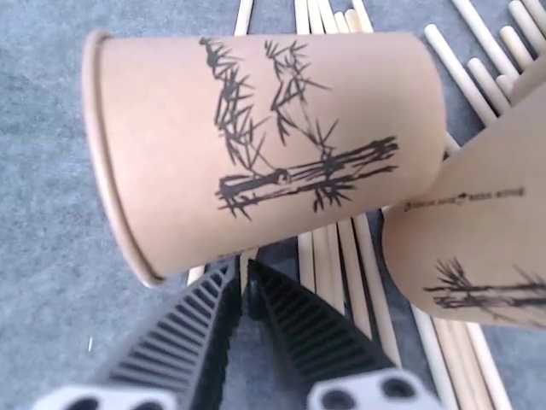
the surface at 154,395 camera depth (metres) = 0.071
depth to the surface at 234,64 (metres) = 0.081
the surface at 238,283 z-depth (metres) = 0.127
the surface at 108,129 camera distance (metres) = 0.074
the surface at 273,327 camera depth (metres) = 0.098
